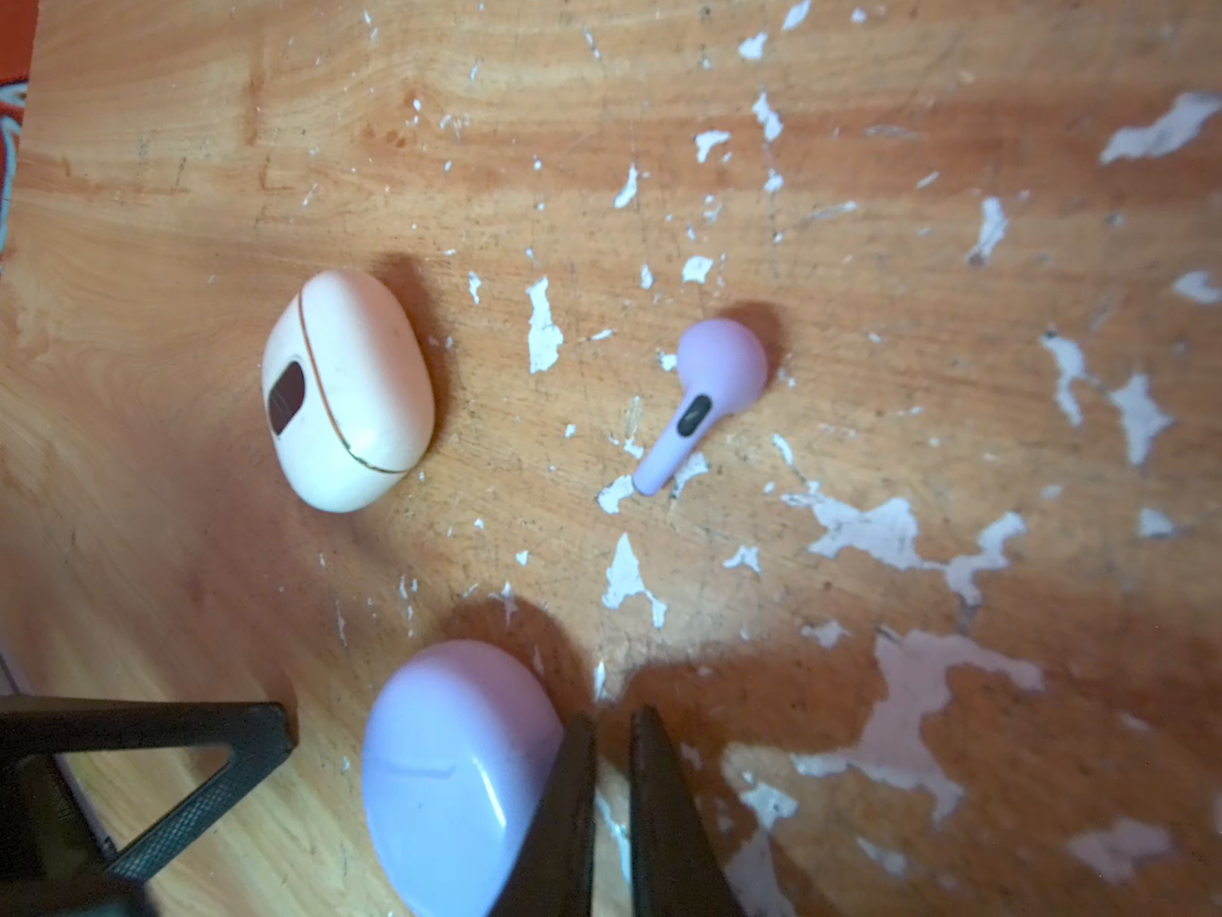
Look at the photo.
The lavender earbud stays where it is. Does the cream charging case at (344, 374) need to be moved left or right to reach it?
right

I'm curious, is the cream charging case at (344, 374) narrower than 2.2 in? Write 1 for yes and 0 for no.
1

